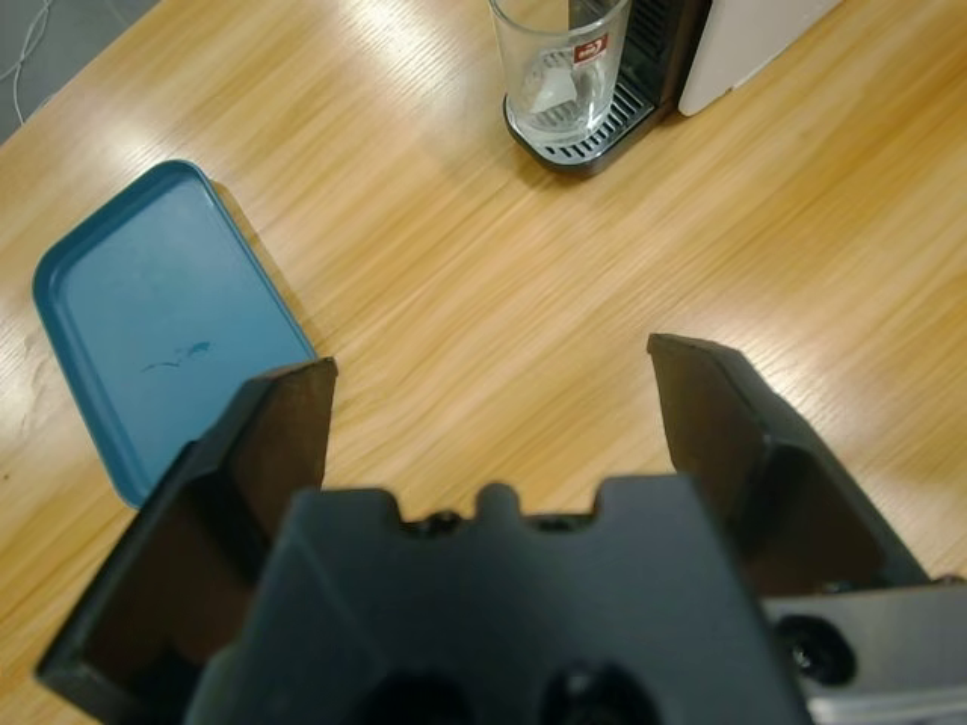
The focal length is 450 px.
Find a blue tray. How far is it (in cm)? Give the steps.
Pixel: (162, 313)
Endpoints: (70, 384), (259, 265)
Size in pixels = sqrt((259 - 70)^2 + (384 - 265)^2) = 223 px
Real size ≈ 17.0 cm
Depth = focal length * real size / size in pixels = 450 * 17.0 / 223 = 34.3 cm
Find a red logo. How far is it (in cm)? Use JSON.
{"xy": [590, 52], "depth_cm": 21.8}
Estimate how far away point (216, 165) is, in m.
0.35
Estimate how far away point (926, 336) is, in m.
0.27
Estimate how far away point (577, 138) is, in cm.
28.8
